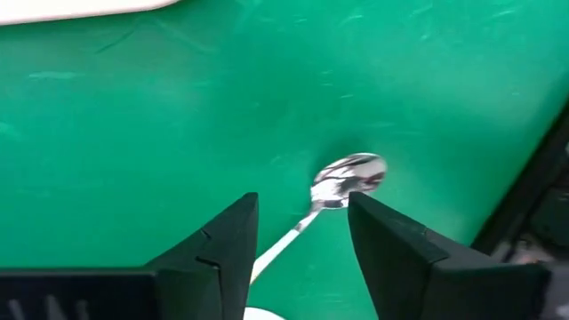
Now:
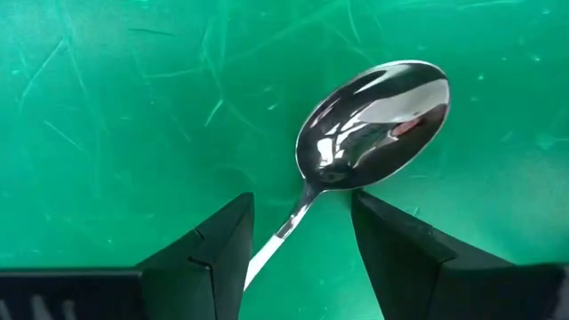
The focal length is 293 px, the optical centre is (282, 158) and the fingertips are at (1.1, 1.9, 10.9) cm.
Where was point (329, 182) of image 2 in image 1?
[329, 202]
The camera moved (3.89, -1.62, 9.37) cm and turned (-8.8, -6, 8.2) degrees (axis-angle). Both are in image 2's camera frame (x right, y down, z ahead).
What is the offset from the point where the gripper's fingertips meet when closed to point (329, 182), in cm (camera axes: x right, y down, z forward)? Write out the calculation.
Same point in image 1: (329, 202)
Lens distortion: small
Corrected for the turn = (329, 202) rotated by (8.8, 6, -8.2) degrees = (363, 148)
Disparity in x = 363 - 329 = 34 px
Pixels from centre = 363 - 282 = 81 px
Depth = (focal length * move right - pixels from centre * move ahead) / disparity = (293 * 3.89 - 81 * 9.37) / 34 = (1139.77 - 758.97) / 34 = 380.8 / 34 = 11.2 cm
Right of the camera = (x - centre x) * depth / focal length = (329 - 282) * 11.2 / 293 = 1.8 cm
Down from the camera = (y - centre y) * depth / focal length = (182 - 158) * 11.2 / 293 = 0.9 cm
Offset = (right, down, depth) - fingertips = (1.8, 0.9, 11.2) - (1.1, 1.9, 10.9) = (0.7, -1.0, 0.3) cm
If I closed now, would that point be between the fingertips? maybe
